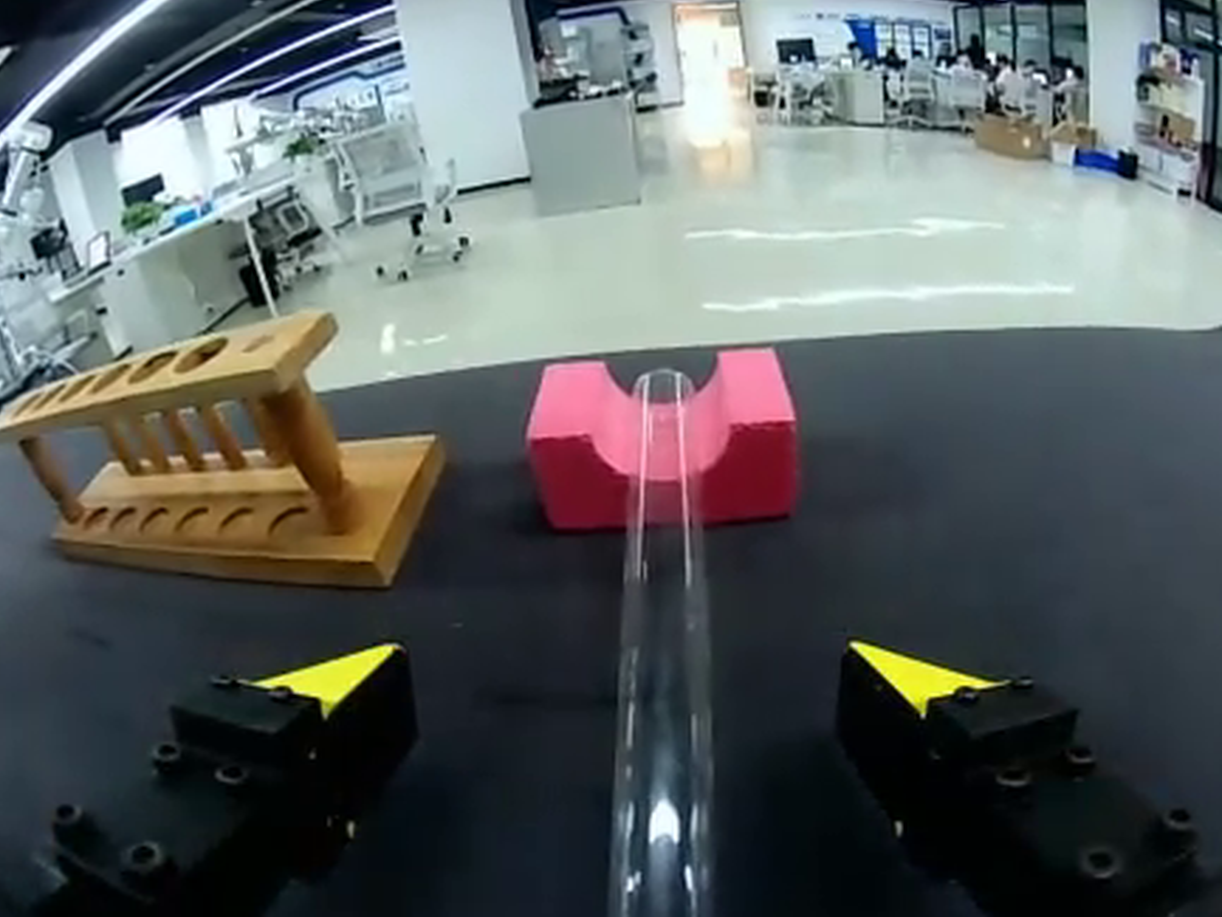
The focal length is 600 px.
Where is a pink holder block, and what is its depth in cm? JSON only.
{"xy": [582, 466], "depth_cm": 17.9}
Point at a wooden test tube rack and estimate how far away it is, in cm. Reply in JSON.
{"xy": [224, 452], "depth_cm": 22.1}
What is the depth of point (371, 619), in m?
0.169
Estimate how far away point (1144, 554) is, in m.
0.146
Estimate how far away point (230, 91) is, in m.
4.707
